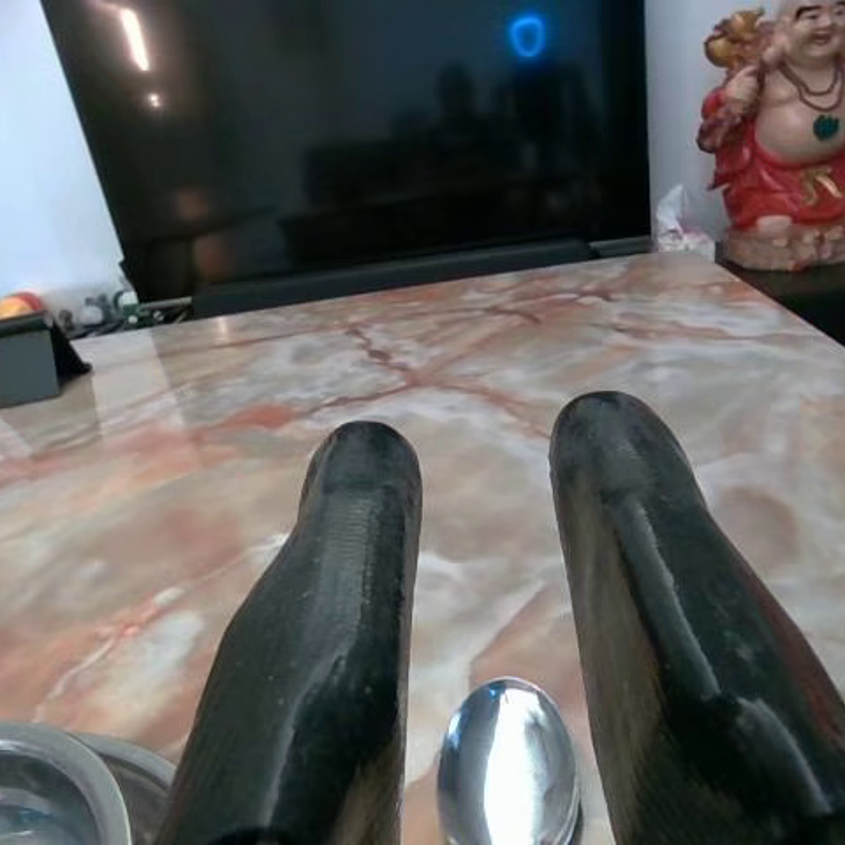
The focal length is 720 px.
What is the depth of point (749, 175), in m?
1.17
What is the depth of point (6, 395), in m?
0.64
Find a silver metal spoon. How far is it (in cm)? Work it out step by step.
Location: (507, 763)
Edges: (439, 760), (576, 760)
Size in pixels = 576 - 439 = 137 px
Actual size ≈ 3.9 cm
Distance = focal length · actual size / size in pixels = 720 · 3.9 / 137 = 20.5 cm
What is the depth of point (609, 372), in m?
0.48
